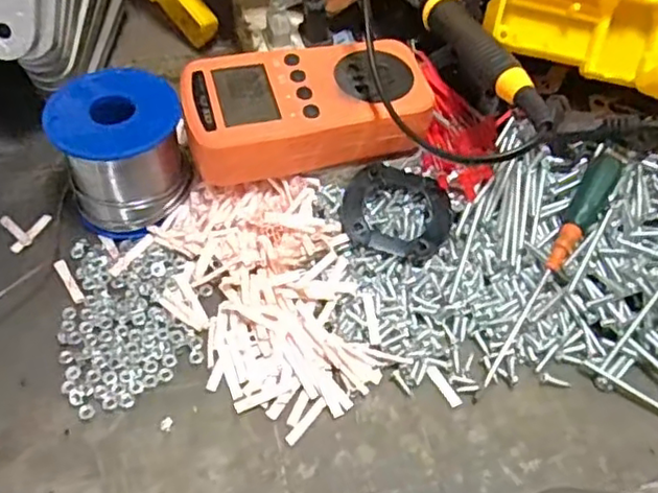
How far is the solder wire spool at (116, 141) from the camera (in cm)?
34.5
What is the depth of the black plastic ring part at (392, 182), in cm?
35.0
